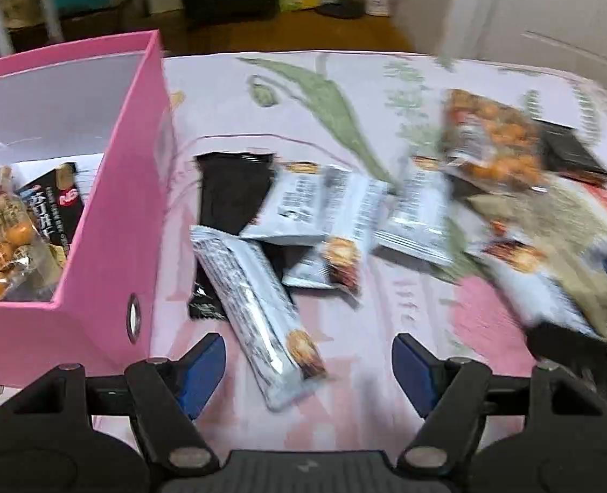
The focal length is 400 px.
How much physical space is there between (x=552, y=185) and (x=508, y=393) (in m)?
0.25

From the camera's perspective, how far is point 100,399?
0.281ft

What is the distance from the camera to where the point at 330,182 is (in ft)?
0.89

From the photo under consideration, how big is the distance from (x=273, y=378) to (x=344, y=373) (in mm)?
47

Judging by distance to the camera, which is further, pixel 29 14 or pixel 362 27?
pixel 362 27

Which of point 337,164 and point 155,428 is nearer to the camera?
point 155,428

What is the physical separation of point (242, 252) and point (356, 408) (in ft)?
0.35

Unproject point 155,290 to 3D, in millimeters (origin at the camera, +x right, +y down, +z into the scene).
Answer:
(-93, 27, 241)

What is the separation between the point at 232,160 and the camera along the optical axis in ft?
0.96

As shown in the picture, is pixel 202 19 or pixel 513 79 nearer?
pixel 513 79

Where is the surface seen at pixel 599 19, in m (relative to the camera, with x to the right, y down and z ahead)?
(1.079, -0.831, 0.990)

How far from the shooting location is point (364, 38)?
1.35 m

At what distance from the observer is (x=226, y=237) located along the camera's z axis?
8.66 inches

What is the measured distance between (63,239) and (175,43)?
1.27 meters

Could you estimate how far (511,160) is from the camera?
0.27 metres

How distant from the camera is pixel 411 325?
0.775 ft

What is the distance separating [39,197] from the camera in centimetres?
25.9

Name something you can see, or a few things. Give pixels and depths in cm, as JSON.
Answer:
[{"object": "black packet", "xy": [55, 206], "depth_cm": 25.6}, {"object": "pink box", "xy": [106, 292], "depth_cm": 15.8}]
